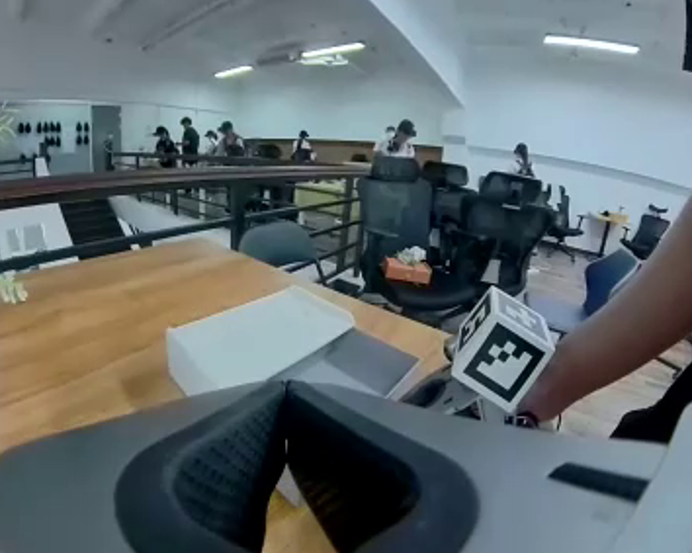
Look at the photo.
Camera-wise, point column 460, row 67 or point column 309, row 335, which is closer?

point column 309, row 335

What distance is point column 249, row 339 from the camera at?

0.4 m

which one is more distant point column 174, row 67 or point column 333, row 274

point column 174, row 67

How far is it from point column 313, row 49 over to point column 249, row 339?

5.9 m

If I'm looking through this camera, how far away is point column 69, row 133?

4.0 m

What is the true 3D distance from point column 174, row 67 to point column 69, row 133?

2.7 m

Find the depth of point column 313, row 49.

4.5 m

